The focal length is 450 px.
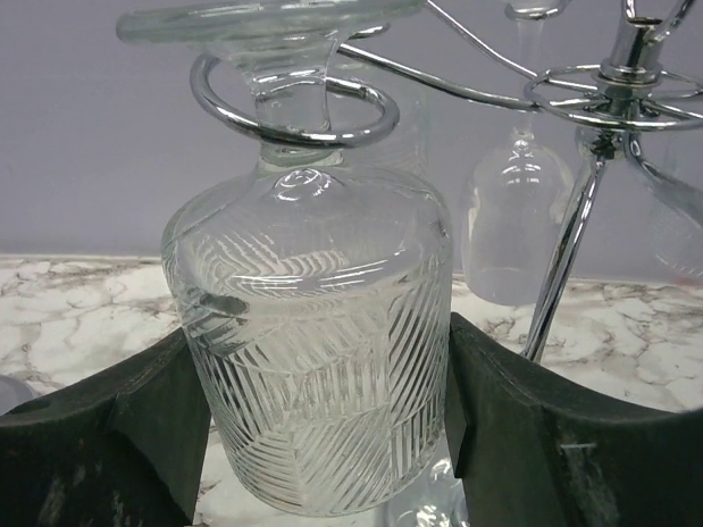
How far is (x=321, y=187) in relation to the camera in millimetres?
101

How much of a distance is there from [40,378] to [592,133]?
1.737 ft

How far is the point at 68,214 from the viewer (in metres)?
0.599

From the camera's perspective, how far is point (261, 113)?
0.093 meters

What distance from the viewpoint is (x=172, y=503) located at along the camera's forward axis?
0.102 meters

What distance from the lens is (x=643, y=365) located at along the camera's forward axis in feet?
1.483

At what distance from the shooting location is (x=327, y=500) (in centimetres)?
11.9

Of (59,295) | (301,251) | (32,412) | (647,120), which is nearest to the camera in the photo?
(32,412)

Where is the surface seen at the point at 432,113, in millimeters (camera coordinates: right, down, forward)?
(85, -159, 469)

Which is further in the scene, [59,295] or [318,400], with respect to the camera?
[59,295]

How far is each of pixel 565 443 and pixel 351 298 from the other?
0.151 ft

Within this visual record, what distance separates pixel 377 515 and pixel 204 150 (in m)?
0.421

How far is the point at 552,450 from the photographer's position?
6.7 cm

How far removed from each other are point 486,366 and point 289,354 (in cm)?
4.4

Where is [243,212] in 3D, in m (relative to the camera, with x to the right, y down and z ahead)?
(-0.024, -0.011, 0.101)

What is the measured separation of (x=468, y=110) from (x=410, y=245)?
41.2 cm

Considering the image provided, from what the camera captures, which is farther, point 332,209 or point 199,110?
point 199,110

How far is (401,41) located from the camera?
16.95 inches

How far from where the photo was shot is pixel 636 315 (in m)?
0.509

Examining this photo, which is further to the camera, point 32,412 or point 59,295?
point 59,295

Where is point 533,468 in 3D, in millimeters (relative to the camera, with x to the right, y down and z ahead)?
(31, 35, 75)

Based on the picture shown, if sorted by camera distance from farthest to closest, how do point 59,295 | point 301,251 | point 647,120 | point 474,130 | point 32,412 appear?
point 59,295
point 474,130
point 647,120
point 301,251
point 32,412
